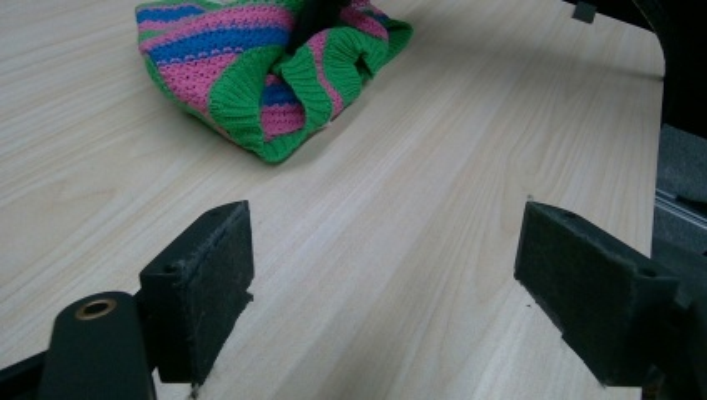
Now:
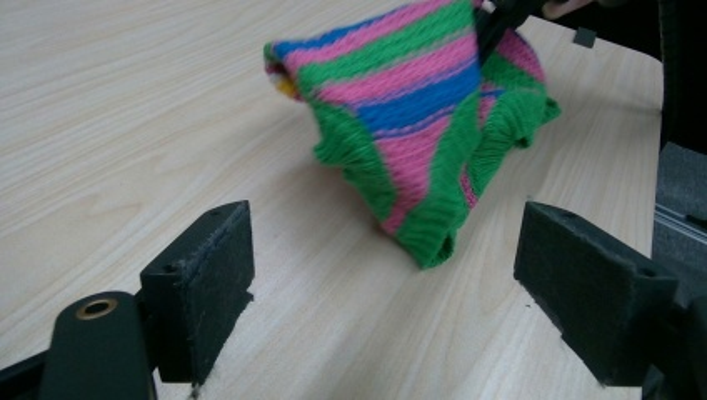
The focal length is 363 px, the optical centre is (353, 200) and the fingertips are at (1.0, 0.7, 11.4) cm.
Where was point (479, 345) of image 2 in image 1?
[475, 335]
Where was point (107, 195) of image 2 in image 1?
[77, 181]
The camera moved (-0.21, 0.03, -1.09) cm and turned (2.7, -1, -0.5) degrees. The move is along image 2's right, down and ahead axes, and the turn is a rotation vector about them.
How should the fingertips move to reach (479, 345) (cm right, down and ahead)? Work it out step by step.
Match in image 1: (475, 335)
Lens distortion: small
Without the rotation = (475, 335) rotated by (-2.7, 1, 0.5) degrees = (483, 357)
Shift in y = 357 − 345 = 12 px
Pixels from centre = 357 − 200 = 157 px
Depth = (focal length × move down − pixels from centre × move ahead) ÷ shift = (363 × 0.03 − 157 × (-1.09)) ÷ 12 = (10.89 − (-171.13)) ÷ 12 = 182.02 ÷ 12 = 15.2 cm
Right of the camera = (x − centre x) × depth ÷ focal length = (479 − 353) × 15.2 ÷ 363 = 5.3 cm
Down from the camera = (y − centre y) × depth ÷ focal length = (345 − 200) × 15.2 ÷ 363 = 6.1 cm
From the fingertips = (right, down, depth) − fingertips = (5.3, 6.1, 15.2) − (1.0, 0.7, 11.4) = (4.3, 5.4, 3.8) cm
Between the fingers? no
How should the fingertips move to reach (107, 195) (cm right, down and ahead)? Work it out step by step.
Match in image 1: (77, 181)
Lens distortion: small
Without the rotation = (77, 181) rotated by (-2.7, 1, 0.5) degrees = (87, 196)
Shift in x = 87 − 107 = -20 px
Pixels from centre = 87 − 353 = -266 px
Depth = (focal length × move right − pixels from centre × move ahead) ÷ shift = (363 × (-0.21) − (-266) × (-1.09)) ÷ (-20) = (-76.23 − 289.94) ÷ (-20) = -366.17 ÷ (-20) = 18.3 cm
Right of the camera = (x − centre x) × depth ÷ focal length = (107 − 353) × 18.3 ÷ 363 = -12.4 cm
Down from the camera = (y − centre y) × depth ÷ focal length = (195 − 200) × 18.3 ÷ 363 = -0.3 cm
From the fingertips = (right, down, depth) − fingertips = (-12.4, -0.3, 18.3) − (1.0, 0.7, 11.4) = (-13.4, -1.0, 6.9) cm
Between the fingers? no
